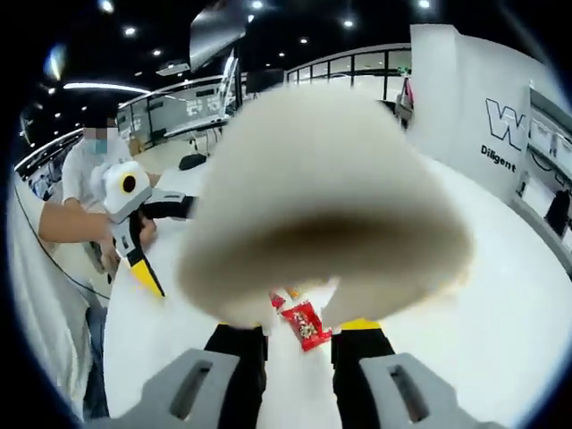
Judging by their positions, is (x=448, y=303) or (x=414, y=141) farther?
(x=414, y=141)

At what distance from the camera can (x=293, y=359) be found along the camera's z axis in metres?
0.130

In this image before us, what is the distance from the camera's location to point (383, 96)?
8.668 ft

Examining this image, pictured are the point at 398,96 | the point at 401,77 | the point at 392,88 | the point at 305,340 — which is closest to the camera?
the point at 305,340

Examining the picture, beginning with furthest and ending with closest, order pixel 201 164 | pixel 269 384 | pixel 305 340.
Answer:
pixel 201 164, pixel 305 340, pixel 269 384

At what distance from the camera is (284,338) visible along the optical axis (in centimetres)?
14.7

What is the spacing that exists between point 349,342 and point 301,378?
0.092 m

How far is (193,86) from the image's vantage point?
3.729m

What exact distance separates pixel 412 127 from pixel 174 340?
2.801 meters

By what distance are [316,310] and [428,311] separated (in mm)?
130

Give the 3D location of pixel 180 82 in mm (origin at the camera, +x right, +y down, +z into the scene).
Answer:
(-3227, -3951, 3421)

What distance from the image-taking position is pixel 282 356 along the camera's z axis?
0.132 metres

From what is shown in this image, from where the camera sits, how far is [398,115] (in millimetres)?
1930

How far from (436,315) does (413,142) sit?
2.604 m

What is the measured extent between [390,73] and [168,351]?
3987mm

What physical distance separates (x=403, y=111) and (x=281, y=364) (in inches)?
105.65

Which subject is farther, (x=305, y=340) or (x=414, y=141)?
(x=414, y=141)

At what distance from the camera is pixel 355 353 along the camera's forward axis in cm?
5.9

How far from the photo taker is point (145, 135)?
3693 mm

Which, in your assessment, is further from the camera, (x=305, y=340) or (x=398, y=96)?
(x=398, y=96)

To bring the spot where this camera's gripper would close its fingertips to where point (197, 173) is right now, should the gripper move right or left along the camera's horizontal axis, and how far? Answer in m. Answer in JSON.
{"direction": "left", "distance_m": 0.288}

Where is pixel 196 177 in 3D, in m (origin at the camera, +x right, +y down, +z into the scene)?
(-0.269, -0.124, 0.448)

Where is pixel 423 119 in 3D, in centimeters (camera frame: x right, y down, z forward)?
(160.3, -131.6, 171.3)

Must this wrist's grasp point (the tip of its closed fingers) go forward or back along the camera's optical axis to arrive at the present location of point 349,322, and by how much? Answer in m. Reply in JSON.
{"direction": "back", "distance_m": 0.048}

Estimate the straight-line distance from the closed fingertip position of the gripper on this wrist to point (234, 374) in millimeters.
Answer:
89

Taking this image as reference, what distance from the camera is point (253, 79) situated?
195.3 centimetres

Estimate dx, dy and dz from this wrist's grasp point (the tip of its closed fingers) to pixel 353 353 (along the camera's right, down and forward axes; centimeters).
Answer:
(1.1, -0.4, -6.9)
